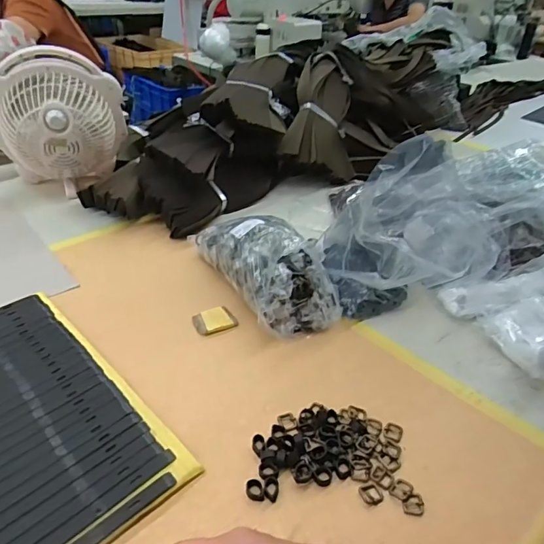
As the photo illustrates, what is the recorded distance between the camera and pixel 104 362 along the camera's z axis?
0.58 metres

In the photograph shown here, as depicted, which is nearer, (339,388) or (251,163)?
(339,388)

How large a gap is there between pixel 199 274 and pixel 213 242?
5.7 centimetres

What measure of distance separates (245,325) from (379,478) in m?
0.28

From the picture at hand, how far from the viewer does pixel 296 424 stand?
523mm

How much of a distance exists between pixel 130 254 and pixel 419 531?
0.60 m

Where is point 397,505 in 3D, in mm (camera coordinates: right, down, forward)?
(125, 233, 453)

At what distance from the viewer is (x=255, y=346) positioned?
2.090ft

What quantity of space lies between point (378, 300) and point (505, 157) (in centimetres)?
36.9

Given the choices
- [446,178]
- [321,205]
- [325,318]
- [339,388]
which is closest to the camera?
[339,388]

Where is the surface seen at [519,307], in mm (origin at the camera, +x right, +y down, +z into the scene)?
(360, 52, 662)

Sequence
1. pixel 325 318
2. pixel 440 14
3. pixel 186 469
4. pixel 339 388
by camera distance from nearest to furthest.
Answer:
pixel 186 469 → pixel 339 388 → pixel 325 318 → pixel 440 14

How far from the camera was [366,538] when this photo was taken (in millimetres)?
429

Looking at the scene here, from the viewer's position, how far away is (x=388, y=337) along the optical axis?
0.67 meters

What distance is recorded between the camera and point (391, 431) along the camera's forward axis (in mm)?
524

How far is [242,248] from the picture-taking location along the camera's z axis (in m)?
0.68

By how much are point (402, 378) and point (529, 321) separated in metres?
0.21

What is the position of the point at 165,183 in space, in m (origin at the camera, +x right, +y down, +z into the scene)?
(-0.207, -0.172, 0.885)

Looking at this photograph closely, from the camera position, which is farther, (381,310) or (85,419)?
(381,310)

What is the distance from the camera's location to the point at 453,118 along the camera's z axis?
1.51m

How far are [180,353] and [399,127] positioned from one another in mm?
960

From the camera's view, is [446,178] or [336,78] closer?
[446,178]

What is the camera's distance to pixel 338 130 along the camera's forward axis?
1130mm
